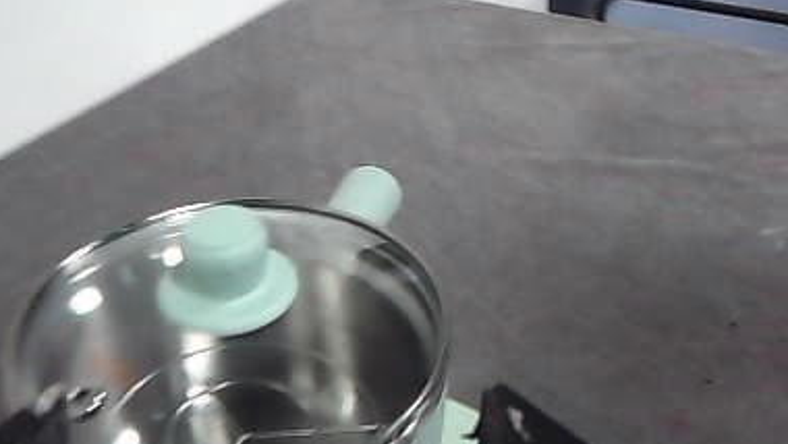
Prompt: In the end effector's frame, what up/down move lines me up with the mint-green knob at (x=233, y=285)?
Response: Down: 6.9 centimetres

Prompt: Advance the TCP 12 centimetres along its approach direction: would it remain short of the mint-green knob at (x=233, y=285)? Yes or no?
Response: Yes

